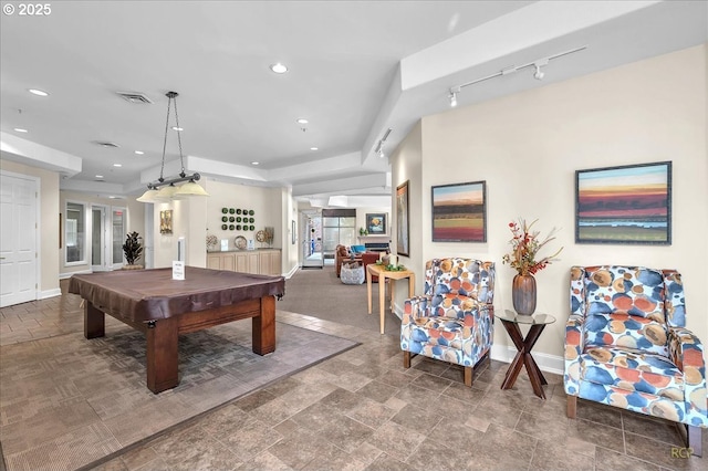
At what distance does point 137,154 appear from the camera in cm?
644

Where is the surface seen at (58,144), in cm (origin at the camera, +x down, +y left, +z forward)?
(-165, 535, 575)

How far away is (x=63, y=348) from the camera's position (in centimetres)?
365

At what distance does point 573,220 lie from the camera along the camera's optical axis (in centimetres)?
297

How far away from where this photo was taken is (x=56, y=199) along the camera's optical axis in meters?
6.84

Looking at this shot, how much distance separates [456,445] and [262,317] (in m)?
2.22

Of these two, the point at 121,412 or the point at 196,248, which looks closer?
the point at 121,412

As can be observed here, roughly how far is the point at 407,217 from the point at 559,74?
2.40 meters

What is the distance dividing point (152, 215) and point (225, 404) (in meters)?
10.0

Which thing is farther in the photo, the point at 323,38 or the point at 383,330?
the point at 383,330

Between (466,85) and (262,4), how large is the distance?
1894 mm

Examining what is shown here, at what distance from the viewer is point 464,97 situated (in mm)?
3350

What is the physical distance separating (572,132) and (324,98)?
2693mm

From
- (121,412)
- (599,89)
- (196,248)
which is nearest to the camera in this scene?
(121,412)

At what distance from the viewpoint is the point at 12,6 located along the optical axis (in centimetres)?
229

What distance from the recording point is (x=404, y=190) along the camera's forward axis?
4.79 meters

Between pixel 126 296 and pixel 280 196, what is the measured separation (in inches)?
258

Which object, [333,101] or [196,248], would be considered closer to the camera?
[333,101]

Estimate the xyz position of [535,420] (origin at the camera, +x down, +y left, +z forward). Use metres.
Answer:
(1.32, -1.30, 2.27)

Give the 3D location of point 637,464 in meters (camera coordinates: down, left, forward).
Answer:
(1.32, -1.64, 1.83)

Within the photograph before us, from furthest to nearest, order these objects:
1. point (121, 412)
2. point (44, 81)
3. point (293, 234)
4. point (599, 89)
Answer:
1. point (293, 234)
2. point (44, 81)
3. point (599, 89)
4. point (121, 412)

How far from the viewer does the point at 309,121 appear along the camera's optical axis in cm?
470

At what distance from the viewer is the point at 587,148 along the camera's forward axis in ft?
9.56
